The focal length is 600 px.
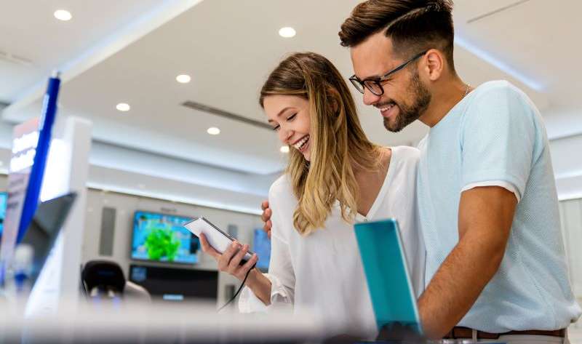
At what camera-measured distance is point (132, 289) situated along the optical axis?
3.37m

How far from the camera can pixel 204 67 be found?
4781 mm

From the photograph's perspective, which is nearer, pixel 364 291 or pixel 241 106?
pixel 364 291

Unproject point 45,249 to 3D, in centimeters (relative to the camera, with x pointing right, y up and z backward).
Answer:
(-28, -9, -68)

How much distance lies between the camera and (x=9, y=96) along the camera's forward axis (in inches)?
242

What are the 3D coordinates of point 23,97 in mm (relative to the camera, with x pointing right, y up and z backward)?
(-2685, 745, -6020)

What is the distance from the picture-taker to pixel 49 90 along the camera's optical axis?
0.79 m

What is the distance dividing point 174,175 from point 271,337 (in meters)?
7.72

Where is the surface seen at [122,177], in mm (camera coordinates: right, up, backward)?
(-2008, -61, -7145)

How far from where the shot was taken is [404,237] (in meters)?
1.46

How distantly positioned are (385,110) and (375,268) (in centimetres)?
81

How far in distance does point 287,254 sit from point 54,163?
90 cm

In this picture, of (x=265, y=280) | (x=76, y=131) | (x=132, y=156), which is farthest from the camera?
(x=132, y=156)

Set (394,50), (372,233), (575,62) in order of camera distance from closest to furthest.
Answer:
1. (372,233)
2. (394,50)
3. (575,62)

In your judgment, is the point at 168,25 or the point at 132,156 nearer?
the point at 168,25

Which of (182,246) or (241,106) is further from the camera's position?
(182,246)

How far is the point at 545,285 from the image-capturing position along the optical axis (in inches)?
40.7

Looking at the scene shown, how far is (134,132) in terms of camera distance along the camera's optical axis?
686cm

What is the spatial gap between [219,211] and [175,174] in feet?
2.56

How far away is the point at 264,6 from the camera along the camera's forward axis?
3873mm

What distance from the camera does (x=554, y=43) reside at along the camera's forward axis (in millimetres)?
4590

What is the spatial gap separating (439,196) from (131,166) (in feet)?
22.4

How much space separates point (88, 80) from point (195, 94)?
917 millimetres
